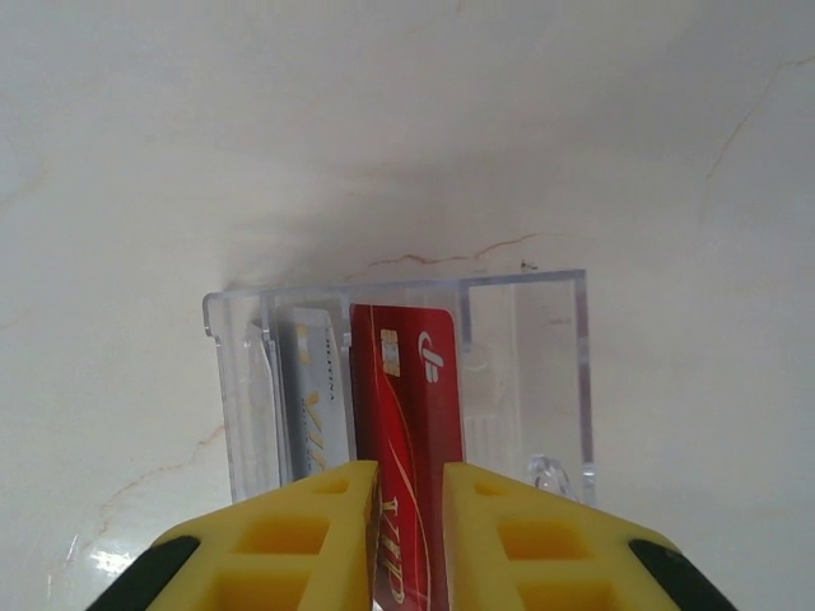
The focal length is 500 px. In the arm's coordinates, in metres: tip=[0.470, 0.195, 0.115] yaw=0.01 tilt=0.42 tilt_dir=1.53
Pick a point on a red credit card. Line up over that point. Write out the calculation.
Red credit card: at (403, 346)
Going straight down, the gripper lands at: (411, 469)
Offset right in the image ≈ -0.002 m
Offset up in the image ≈ 0.025 m
Image right, in the arm's axes = (cos(yaw), sin(yaw)) = (cos(0.01), sin(0.01)) = (1.000, 0.010)
Image up, in the arm's axes = (-sin(yaw), cos(yaw)) = (-0.010, 1.000)
Move = offset right * image right + offset up * image up = -0.002 * (1.000, 0.010) + 0.025 * (-0.010, 1.000) = (-0.002, 0.025) m
New position = tip + move = (0.470, 0.195) + (-0.002, 0.025) = (0.468, 0.220) m
Distance to move = sqrt((-0.002)^2 + 0.025^2) = 0.025 m
Lined up to begin with (within 0.02 m)? 0.025 >= 0.02, so no
